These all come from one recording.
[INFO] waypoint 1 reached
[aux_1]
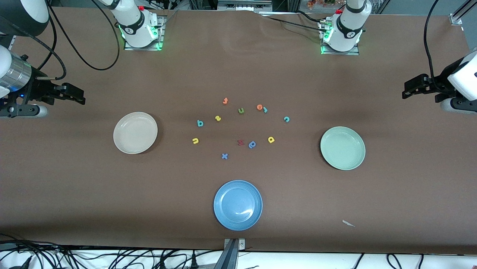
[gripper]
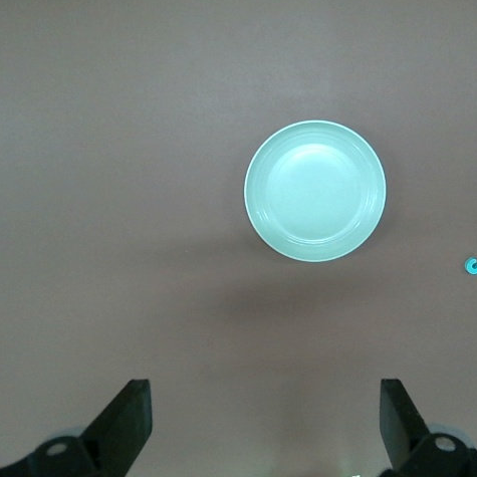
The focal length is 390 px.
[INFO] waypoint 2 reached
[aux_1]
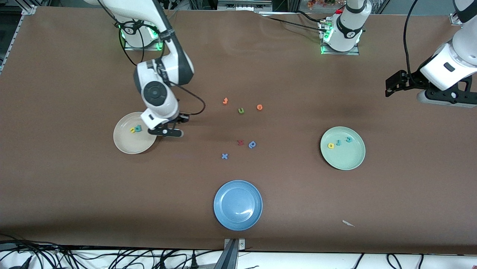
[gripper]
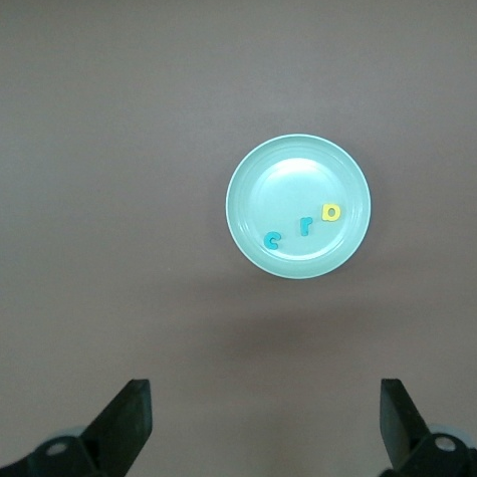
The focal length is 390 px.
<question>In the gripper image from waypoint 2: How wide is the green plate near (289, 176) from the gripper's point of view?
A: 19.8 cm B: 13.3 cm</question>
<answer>A</answer>
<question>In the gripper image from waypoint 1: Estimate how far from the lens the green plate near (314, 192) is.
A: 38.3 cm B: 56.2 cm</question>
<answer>B</answer>
